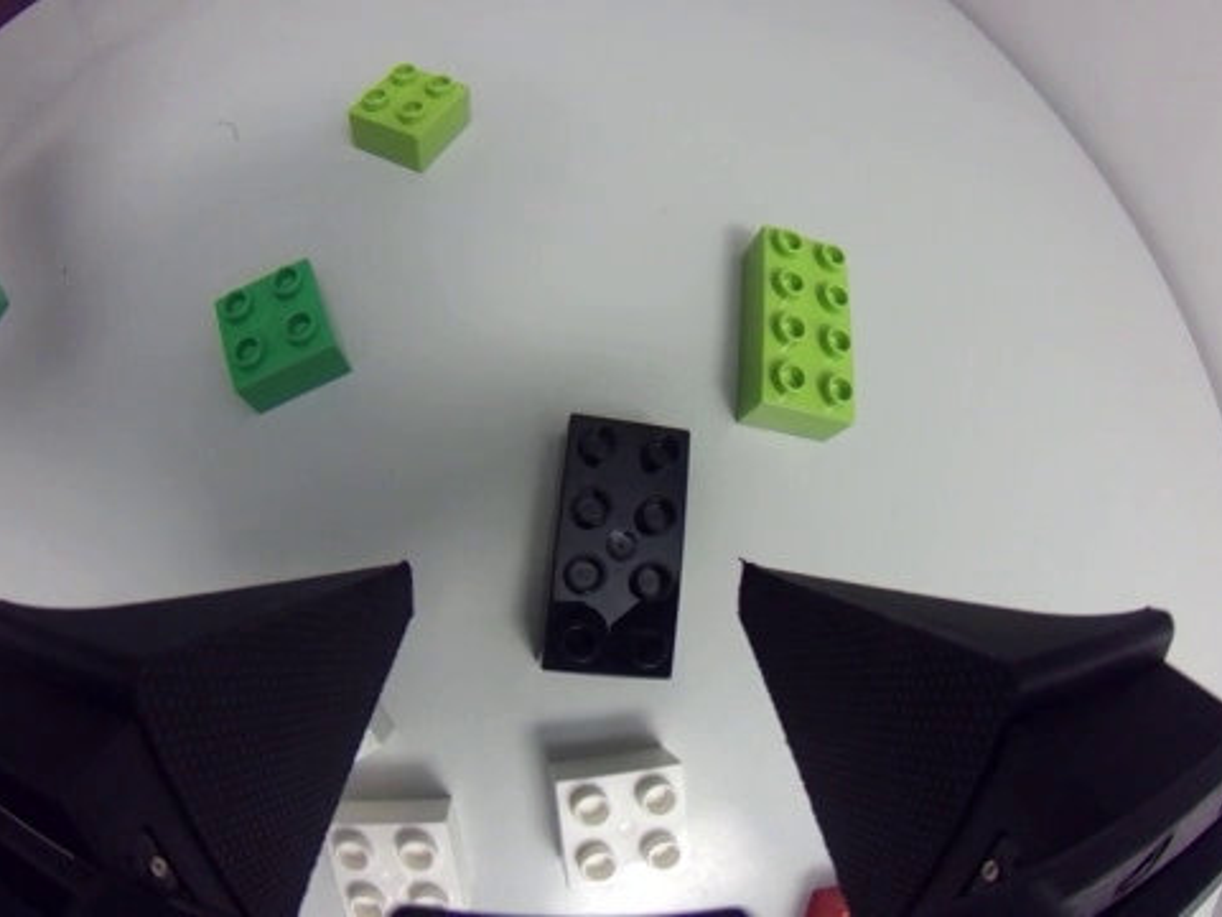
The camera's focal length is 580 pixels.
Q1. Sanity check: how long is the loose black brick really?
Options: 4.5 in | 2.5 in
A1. 2.5 in

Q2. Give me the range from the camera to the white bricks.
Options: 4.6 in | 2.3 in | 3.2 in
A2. 4.6 in

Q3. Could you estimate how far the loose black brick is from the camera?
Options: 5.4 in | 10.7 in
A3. 5.4 in

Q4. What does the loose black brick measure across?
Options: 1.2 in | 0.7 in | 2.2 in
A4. 1.2 in

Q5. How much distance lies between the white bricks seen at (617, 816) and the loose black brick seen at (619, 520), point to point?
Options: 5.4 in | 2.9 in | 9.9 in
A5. 2.9 in

